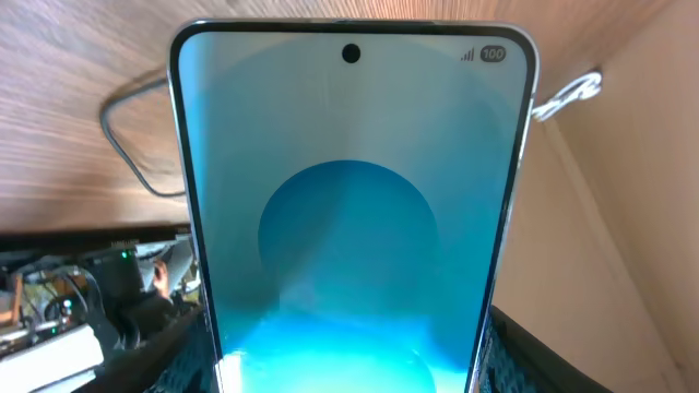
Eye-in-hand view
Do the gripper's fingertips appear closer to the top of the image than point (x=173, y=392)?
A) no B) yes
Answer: B) yes
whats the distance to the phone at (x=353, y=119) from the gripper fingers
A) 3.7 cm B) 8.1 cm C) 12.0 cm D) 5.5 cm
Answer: D) 5.5 cm
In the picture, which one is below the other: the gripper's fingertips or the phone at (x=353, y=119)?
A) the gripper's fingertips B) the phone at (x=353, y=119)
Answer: A) the gripper's fingertips
